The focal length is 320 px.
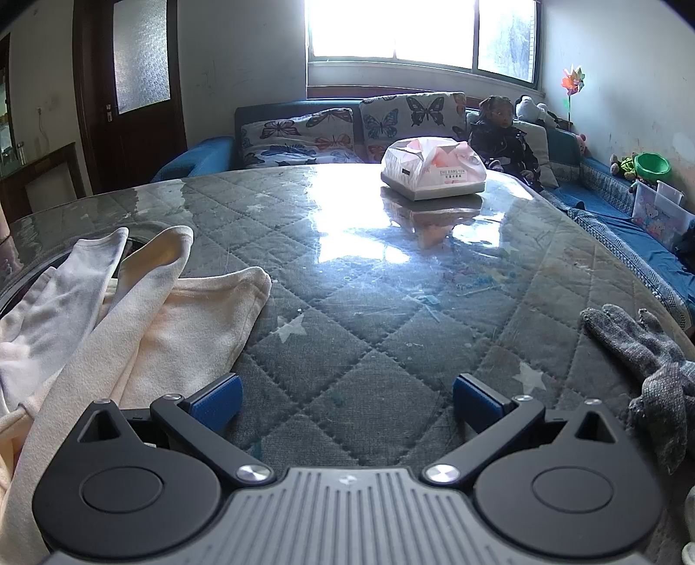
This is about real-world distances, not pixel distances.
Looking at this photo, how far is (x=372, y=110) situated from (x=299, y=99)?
473 mm

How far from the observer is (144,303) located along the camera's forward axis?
0.175 meters

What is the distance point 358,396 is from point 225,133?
2.023 metres

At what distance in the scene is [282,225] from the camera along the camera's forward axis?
32.0cm

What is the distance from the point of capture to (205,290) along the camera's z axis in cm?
21.2

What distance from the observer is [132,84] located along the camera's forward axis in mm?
1600

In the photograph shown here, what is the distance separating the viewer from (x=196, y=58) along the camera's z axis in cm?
138.7

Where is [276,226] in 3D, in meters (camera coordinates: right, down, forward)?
(-0.072, -0.076, 0.320)

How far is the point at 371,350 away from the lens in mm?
187

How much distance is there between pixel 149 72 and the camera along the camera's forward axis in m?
1.583

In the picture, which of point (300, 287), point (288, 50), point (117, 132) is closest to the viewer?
point (300, 287)

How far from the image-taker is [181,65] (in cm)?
139.4

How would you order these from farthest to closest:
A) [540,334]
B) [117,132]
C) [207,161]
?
[117,132] → [207,161] → [540,334]

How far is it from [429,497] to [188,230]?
25.0 centimetres

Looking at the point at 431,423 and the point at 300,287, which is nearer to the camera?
the point at 431,423

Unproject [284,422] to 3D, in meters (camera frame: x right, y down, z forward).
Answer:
(-0.031, 0.059, 0.148)

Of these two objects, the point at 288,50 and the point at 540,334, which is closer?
the point at 540,334

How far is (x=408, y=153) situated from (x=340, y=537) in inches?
15.81

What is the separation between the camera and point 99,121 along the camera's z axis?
160.0 cm

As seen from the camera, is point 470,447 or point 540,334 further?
point 540,334

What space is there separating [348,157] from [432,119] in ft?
1.752

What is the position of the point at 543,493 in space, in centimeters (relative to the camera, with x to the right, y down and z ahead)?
(3.6, 3.5, 4.4)
